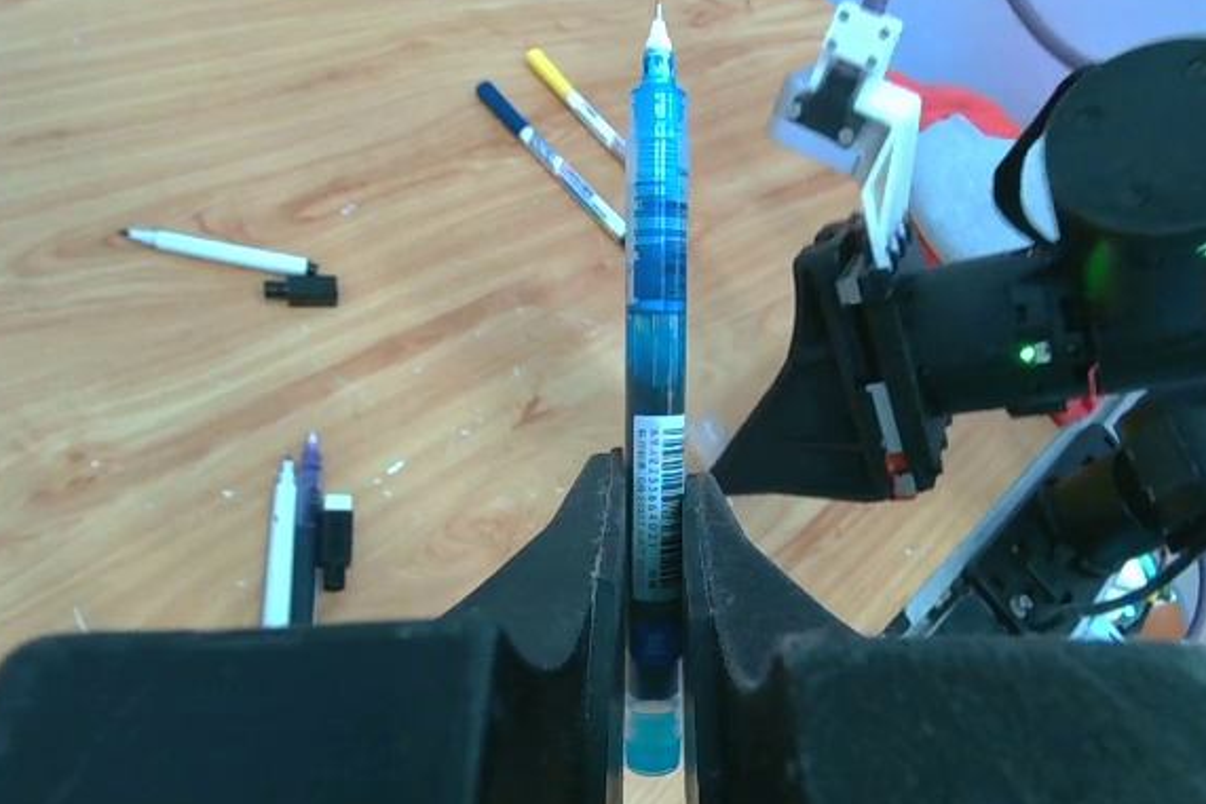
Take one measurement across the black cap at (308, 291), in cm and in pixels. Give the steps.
Real span ≈ 3.2 cm
Opposite edges: (265, 291), (336, 291)
Apparent span = 336 - 265 = 71 px
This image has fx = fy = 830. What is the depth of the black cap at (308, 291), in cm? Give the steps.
Depth = focal length * real span / apparent span = 830 * 3.2 / 71 = 37.4 cm
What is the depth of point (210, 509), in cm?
34.2
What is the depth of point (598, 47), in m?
0.593
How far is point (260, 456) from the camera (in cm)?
36.1
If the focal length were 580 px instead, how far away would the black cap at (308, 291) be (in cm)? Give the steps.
Depth = focal length * real span / apparent span = 580 * 3.2 / 71 = 26.1 cm
